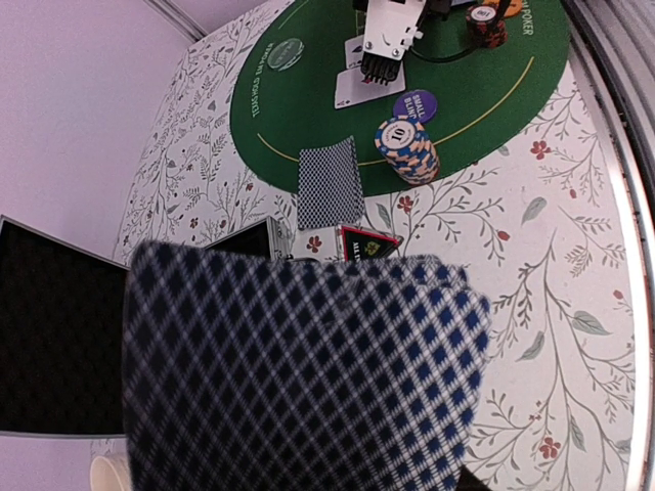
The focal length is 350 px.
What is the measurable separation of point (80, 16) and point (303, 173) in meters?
0.598

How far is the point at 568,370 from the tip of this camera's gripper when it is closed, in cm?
20.4

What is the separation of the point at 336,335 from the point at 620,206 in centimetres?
28.1

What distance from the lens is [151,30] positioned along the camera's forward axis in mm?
626

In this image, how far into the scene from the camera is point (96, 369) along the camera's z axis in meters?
0.304

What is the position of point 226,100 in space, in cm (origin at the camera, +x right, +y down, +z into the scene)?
(-15.6, -22.3, 51.1)

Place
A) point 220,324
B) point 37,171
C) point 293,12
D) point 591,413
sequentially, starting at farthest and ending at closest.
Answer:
point 293,12, point 37,171, point 591,413, point 220,324

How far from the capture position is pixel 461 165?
285 mm

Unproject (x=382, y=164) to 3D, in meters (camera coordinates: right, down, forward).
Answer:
(0.055, -0.073, 0.326)

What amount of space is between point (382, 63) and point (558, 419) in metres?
0.325

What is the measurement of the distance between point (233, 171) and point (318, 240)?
0.177 metres

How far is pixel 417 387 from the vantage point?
49mm

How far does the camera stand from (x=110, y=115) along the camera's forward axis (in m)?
0.552

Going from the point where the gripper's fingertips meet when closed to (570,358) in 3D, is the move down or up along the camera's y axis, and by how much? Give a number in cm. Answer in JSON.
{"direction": "down", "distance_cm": 3.2}

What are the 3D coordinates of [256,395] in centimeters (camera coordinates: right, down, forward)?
(-1.0, 2.3, 4.9)

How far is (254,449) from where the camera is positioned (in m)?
0.048

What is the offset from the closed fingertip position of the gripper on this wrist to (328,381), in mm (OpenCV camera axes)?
(0, -31, -44)

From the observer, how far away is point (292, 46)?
1.522ft

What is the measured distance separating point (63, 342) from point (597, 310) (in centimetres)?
47.6

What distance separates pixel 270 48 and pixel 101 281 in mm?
426

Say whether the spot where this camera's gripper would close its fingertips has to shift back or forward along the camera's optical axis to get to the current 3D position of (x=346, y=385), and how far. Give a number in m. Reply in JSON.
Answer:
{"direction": "back", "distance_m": 0.044}

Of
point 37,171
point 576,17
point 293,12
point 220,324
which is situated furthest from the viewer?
point 293,12

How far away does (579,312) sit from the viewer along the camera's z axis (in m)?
0.203

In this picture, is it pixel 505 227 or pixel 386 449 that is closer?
pixel 386 449

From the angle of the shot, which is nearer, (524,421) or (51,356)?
(524,421)

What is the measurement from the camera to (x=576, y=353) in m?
0.195

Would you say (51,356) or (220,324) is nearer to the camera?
(220,324)
